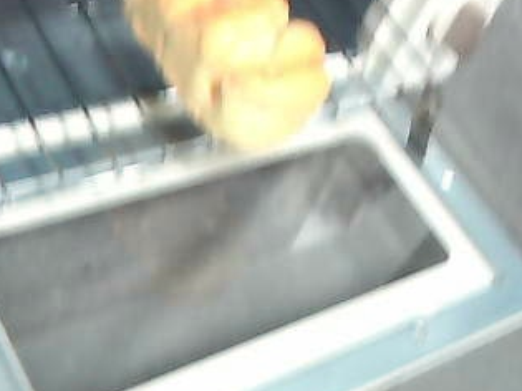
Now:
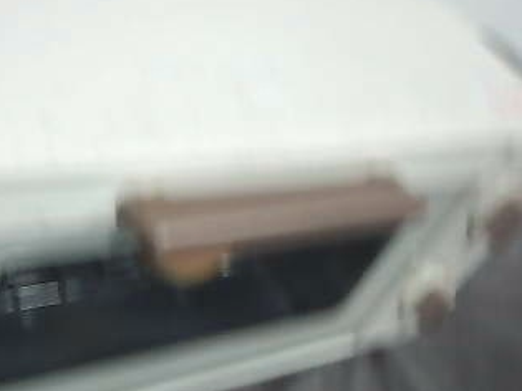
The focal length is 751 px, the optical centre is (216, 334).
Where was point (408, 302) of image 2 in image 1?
[439, 31]
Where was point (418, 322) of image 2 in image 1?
[453, 55]
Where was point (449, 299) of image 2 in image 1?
[485, 20]
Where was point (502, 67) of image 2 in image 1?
out of view
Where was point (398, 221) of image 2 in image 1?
out of view
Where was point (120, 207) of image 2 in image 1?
out of view
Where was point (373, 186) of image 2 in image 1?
out of view
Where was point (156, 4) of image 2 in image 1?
out of view
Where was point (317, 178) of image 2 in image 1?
out of view
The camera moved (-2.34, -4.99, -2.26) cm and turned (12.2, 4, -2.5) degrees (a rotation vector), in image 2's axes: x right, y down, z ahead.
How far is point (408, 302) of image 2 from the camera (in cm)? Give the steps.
Match in image 1: (439, 31)
Lens distortion: small
Without the rotation = (439, 31) rotated by (-12.2, -4, 2.5) degrees = (381, 216)
Shift in y = 216 - 302 = -86 px
Pixels from centre = 216 - 334 = -118 px
Depth = (focal length × move down - pixels from centre × move ahead) / shift = (751 × (-4.99) - (-118) × (-2.26)) / (-86) = (-3747.49 - 266.68) / (-86) = -4014.17 / (-86) = 46.7 cm
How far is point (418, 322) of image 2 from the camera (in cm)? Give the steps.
Match in image 1: (453, 55)
Lens distortion: small
Without the rotation = (453, 55) rotated by (-12.2, -4, 2.5) degrees = (394, 238)
Shift in y = 238 - 322 = -84 px
Pixels from centre = 238 - 334 = -96 px
Depth = (focal length × move down - pixels from centre × move ahead) / shift = (751 × (-4.99) - (-96) × (-2.26)) / (-84) = (-3747.49 - 216.96) / (-84) = -3964.45 / (-84) = 47.2 cm
